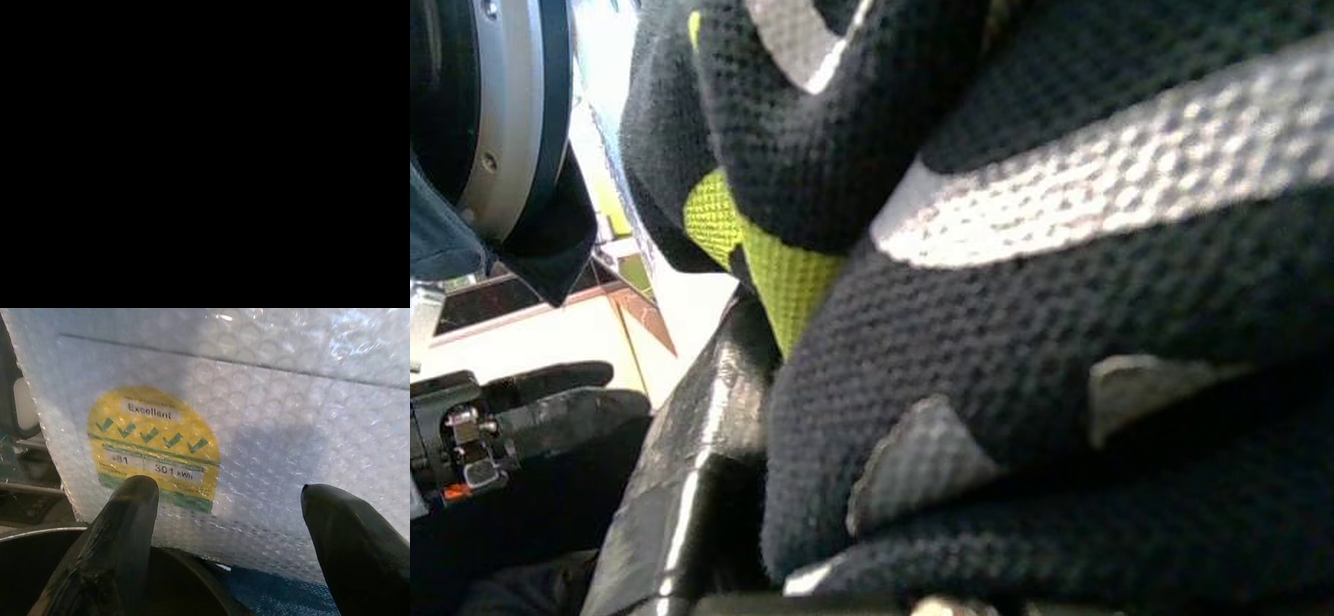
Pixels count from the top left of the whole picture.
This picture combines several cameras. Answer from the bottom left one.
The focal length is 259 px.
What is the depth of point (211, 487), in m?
0.17
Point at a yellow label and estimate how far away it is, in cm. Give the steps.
Pixel: (154, 449)
Edge pixels: (87, 426), (220, 461)
Size in pixels = sqrt((220 - 87)**2 + (461 - 426)**2) = 138 px
Real size ~ 8.6 cm
Depth = focal length * real size / size in pixels = 259 * 8.6 / 138 = 16.1 cm
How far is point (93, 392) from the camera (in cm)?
14.6
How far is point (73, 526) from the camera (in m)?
0.23
